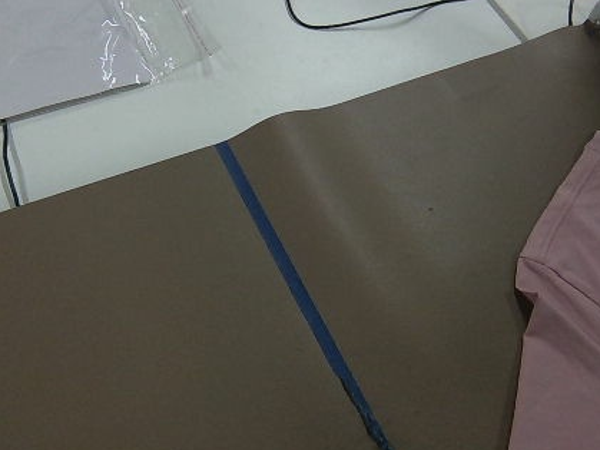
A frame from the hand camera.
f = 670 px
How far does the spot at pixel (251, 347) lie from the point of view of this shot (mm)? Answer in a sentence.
Seen from the camera, the spot at pixel (251, 347) lies at a depth of 429 millimetres.
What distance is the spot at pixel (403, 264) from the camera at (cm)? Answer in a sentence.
In this image, the depth of the spot at pixel (403, 264) is roughly 47.1 centimetres.
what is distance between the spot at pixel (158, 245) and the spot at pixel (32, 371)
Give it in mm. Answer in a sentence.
The spot at pixel (158, 245) and the spot at pixel (32, 371) are 113 millimetres apart.
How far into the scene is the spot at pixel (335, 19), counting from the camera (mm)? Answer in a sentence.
The depth of the spot at pixel (335, 19) is 742 millimetres.
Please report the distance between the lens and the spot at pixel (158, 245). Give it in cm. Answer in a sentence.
Relative to the camera, the spot at pixel (158, 245) sits at a depth of 45.9 centimetres.
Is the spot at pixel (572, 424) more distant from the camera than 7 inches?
Yep
